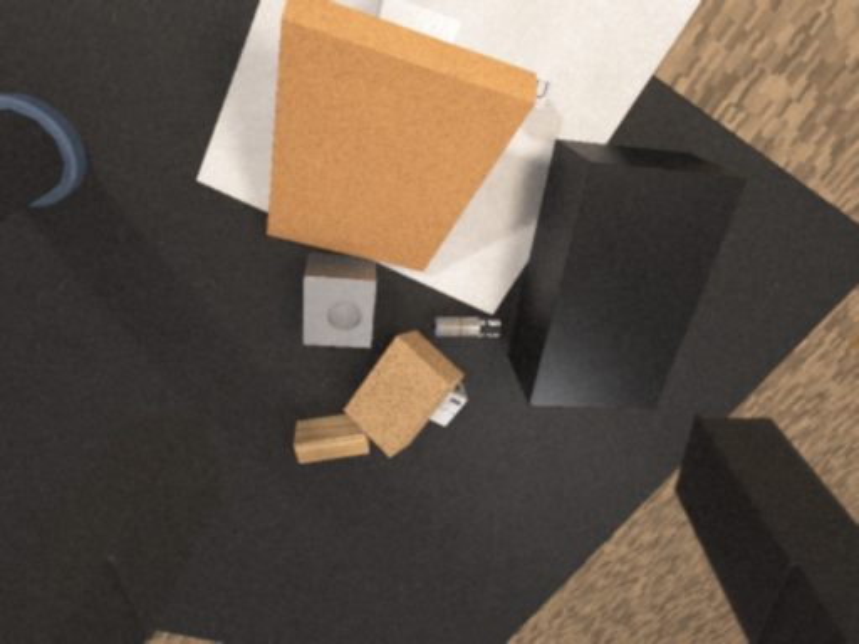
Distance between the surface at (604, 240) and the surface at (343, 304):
24 centimeters
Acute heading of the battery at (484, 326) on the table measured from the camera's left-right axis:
4°
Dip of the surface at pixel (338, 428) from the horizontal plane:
90°
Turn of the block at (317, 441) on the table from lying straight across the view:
6°
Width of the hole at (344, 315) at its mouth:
3 centimeters
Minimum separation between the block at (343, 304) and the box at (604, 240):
16 centimeters
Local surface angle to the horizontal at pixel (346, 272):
88°
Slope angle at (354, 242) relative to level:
39°
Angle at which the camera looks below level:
60°
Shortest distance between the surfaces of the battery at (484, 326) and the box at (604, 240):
2 centimeters
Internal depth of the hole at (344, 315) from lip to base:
1 centimeter
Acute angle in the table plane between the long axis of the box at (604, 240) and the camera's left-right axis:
83°
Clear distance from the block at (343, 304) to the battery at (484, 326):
7 centimeters
